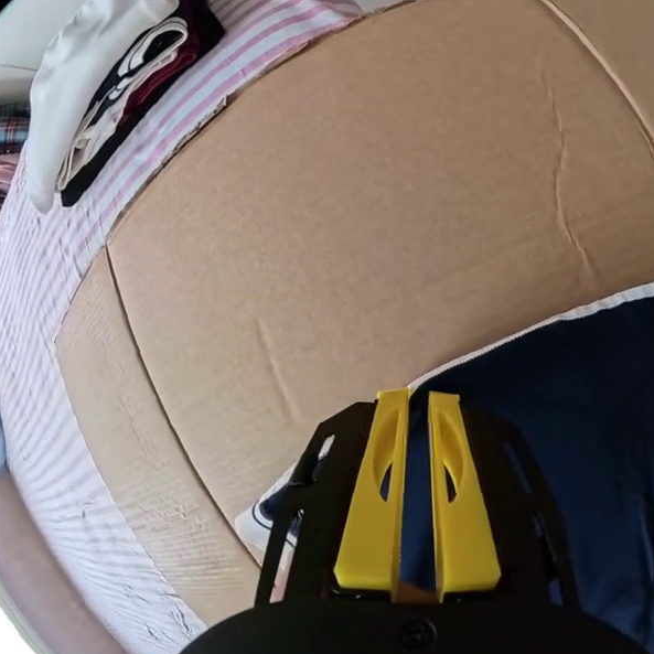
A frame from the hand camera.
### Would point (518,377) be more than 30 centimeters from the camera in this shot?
Nope.

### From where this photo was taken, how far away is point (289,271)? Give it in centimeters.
31.4 centimeters.

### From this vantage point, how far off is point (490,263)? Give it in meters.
0.236 meters.

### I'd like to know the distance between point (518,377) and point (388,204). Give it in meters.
0.188 meters.

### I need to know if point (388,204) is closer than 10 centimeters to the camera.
Nope.

